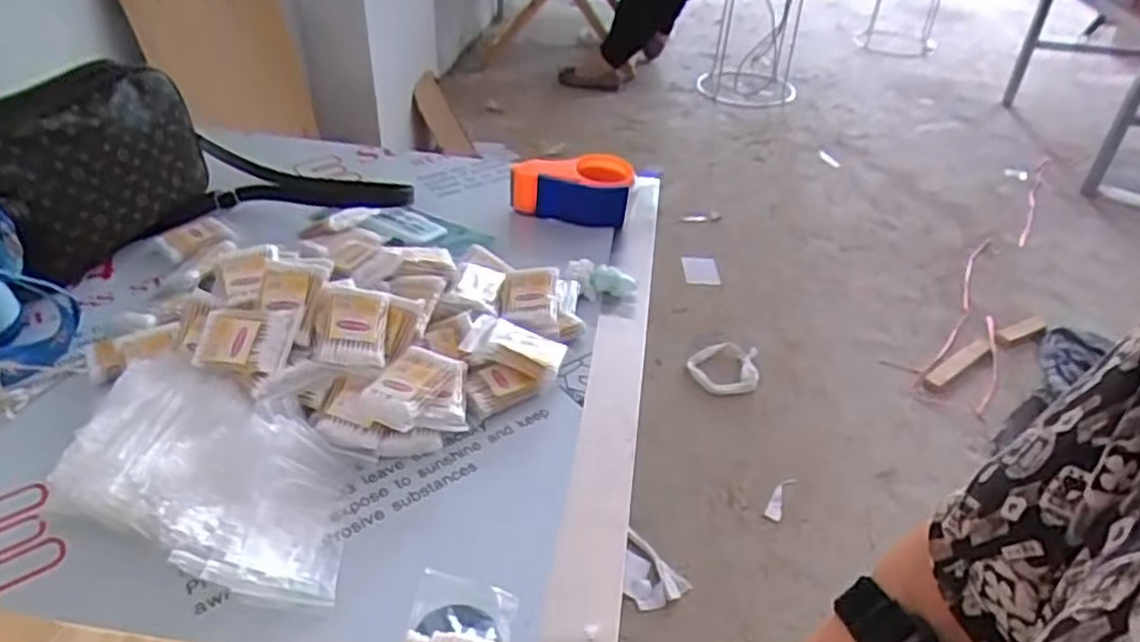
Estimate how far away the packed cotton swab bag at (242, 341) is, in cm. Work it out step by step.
Edges: (198, 340), (291, 347)
True size ~ 8.1 cm
Apparent size = sqrt((291 - 198)**2 + (347 - 340)**2) = 93 px
Focal length ~ 750 px
Depth = focal length * true size / apparent size = 750 * 8.1 / 93 = 65.3 cm
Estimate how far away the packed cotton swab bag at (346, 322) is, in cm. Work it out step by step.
Edges: (350, 287), (351, 368)
True size ~ 7.3 cm
Apparent size = sqrt((351 - 350)**2 + (368 - 287)**2) = 81 px
Depth = focal length * true size / apparent size = 750 * 7.3 / 81 = 67.6 cm
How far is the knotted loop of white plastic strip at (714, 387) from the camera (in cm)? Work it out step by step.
Edges: (686, 369), (758, 369)
True size ~ 14.2 cm
Apparent size = 758 - 686 = 72 px
Depth = focal length * true size / apparent size = 750 * 14.2 / 72 = 147.9 cm
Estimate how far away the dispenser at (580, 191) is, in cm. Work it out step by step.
Edges: (510, 175), (634, 184)
True size ~ 17.1 cm
Apparent size = sqrt((634 - 510)**2 + (184 - 175)**2) = 124 px
Depth = focal length * true size / apparent size = 750 * 17.1 / 124 = 103.4 cm
